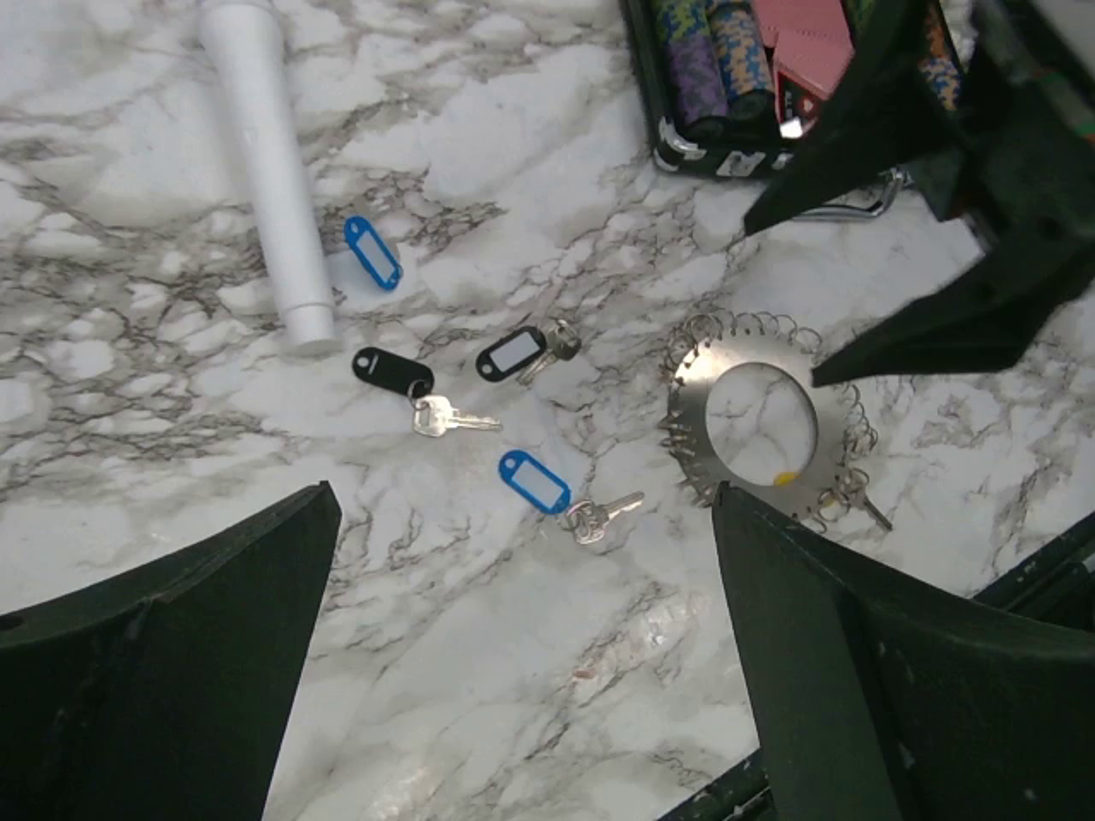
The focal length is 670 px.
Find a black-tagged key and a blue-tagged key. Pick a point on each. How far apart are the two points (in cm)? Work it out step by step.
Black-tagged key: at (510, 354), depth ≈ 41.7 cm
Blue-tagged key: at (544, 491), depth ≈ 40.2 cm
Difference across the image ≈ 8.6 cm
Depth difference = 41.7 - 40.2 = 1.5 cm
Total distance = sqrt(difference across the image^2 + depth difference^2) = sqrt(8.6^2 + 1.5^2) = 8.7 cm
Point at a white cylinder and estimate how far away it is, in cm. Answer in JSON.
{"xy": [236, 29], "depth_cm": 37.6}
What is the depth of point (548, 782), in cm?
36.6
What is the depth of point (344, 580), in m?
0.361
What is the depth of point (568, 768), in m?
0.370
